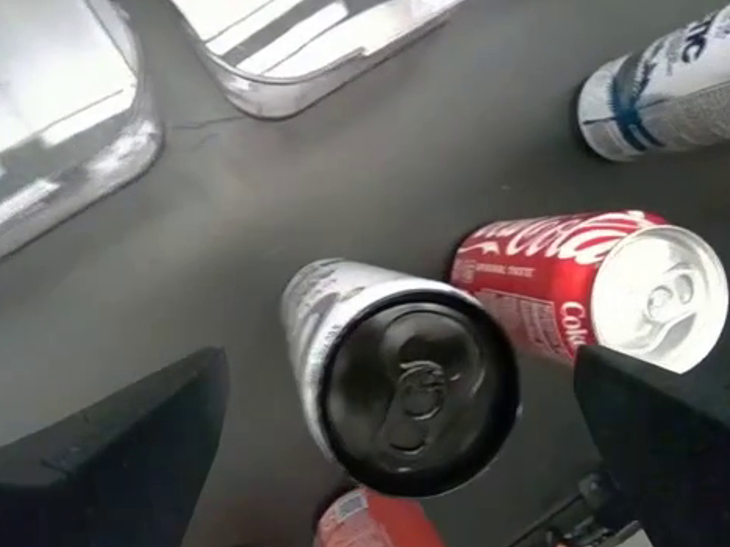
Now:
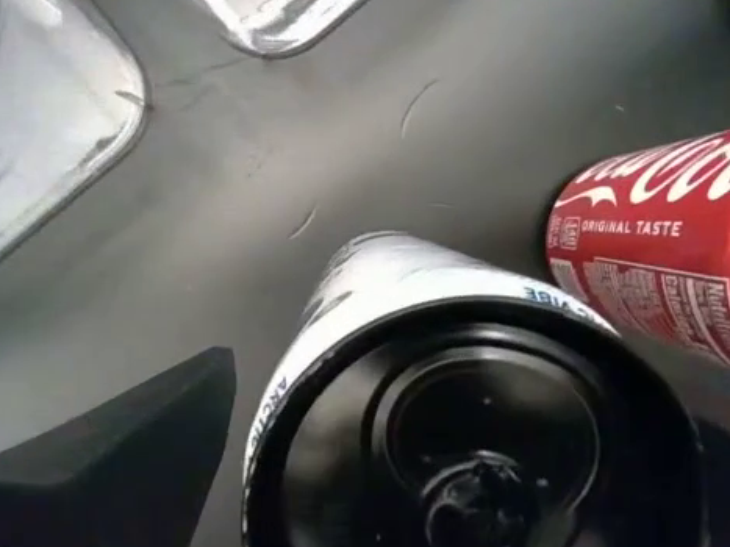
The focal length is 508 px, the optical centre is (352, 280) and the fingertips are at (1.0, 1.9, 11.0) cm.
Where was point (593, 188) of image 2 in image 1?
[485, 242]
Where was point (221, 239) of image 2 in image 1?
[207, 250]
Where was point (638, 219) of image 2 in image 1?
[509, 265]
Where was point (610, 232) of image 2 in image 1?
[493, 272]
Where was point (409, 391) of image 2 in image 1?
[394, 330]
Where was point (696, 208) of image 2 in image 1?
[539, 261]
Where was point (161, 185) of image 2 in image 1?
[164, 203]
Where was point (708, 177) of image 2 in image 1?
[547, 243]
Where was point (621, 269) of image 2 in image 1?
[497, 296]
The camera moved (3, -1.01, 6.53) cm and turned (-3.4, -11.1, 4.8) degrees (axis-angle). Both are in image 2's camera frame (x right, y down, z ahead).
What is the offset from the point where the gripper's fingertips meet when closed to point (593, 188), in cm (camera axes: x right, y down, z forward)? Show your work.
Same point in image 1: (485, 242)
Lens distortion: small
Corrected for the turn = (485, 242) rotated by (3.4, 11.1, -4.8) degrees = (593, 191)
Disparity in y = 191 - 188 = 3 px, too small to triangulate
Depth by eye ~ 18.2 cm
Right of the camera = (x - centre x) * depth / focal length = (593 - 352) * 18.2 / 508 = 8.6 cm
Down from the camera = (y - centre y) * depth / focal length = (188 - 280) * 18.2 / 508 = -3.3 cm
Offset = (right, down, depth) - fingertips = (8.6, -3.3, 18.2) - (1.0, 1.9, 11.0) = (7.6, -5.2, 7.2) cm
Would closing now pinch that exact spot? no
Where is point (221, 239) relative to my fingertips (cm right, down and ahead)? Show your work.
Same point in image 1: (207, 250)
Lens distortion: small
Corrected for the turn = (207, 250) rotated by (3.4, 11.1, -4.8) degrees = (305, 229)
Disparity in x = 305 - 221 = 84 px
Pixels from centre = 305 - 352 = -47 px
Depth = (focal length * move right - pixels from centre * move ahead) / disparity = (508 * 3 - (-47) * 6.53) / 84 = (1524 - (-306.91)) / 84 = 1830.91 / 84 = 21.8 cm
Right of the camera = (x - centre x) * depth / focal length = (221 - 352) * 21.8 / 508 = -5.6 cm
Down from the camera = (y - centre y) * depth / focal length = (239 - 280) * 21.8 / 508 = -1.8 cm
Offset = (right, down, depth) - fingertips = (-5.6, -1.8, 21.8) - (1.0, 1.9, 11.0) = (-6.6, -3.7, 10.8) cm
Would closing now pinch that exact spot? no
